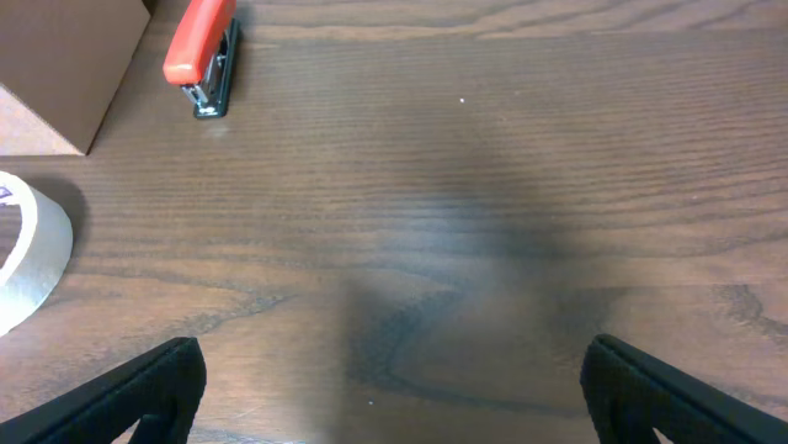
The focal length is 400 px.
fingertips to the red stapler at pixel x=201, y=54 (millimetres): 212
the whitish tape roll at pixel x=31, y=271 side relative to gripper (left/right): left
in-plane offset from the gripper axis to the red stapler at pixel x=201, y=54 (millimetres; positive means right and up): -108, 63
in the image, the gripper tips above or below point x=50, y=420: above
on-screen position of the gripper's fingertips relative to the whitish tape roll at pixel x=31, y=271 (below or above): below
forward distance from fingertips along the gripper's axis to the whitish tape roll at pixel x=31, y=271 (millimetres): 88
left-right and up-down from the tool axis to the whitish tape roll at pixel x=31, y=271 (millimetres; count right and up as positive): -171, -30
